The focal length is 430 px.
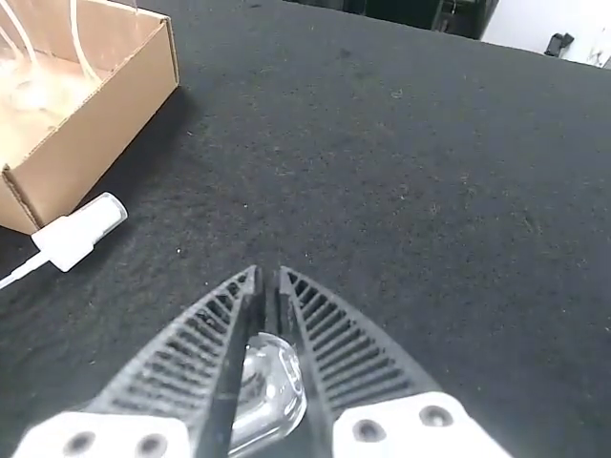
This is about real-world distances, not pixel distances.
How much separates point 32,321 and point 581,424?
0.25 m

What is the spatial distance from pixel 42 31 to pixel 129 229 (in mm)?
179

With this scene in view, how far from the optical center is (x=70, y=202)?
22.5 cm

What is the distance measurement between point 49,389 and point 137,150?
142mm

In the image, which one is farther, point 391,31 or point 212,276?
point 391,31

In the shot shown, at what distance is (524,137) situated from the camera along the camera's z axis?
29.7cm

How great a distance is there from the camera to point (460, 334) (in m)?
0.21

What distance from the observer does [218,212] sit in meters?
0.24

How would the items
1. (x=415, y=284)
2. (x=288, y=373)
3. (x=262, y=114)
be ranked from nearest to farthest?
(x=288, y=373)
(x=415, y=284)
(x=262, y=114)

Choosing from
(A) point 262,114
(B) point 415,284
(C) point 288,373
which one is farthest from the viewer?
(A) point 262,114

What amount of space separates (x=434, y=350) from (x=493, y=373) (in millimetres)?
27

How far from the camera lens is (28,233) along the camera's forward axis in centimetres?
22.0

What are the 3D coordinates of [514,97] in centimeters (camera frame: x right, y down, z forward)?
(15.1, -9.9, 32.5)

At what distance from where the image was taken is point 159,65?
0.27 meters

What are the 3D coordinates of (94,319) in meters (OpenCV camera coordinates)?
(-0.100, 0.041, 0.198)

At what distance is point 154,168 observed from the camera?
25.5cm

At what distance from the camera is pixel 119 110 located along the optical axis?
0.24 m

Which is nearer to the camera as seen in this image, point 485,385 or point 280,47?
point 485,385

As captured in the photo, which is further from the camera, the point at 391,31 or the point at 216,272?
the point at 391,31

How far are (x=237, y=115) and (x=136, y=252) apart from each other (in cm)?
11.8

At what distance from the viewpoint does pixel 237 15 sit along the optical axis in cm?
36.5

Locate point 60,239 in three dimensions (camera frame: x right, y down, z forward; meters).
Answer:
(-0.120, 0.005, 0.206)
